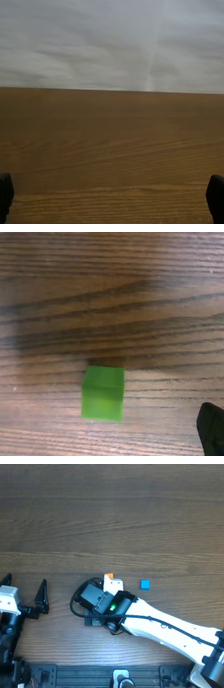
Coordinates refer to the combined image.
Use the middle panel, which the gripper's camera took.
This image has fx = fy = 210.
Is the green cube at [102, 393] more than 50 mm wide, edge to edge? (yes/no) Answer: No
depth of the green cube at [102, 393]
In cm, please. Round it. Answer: ~12 cm
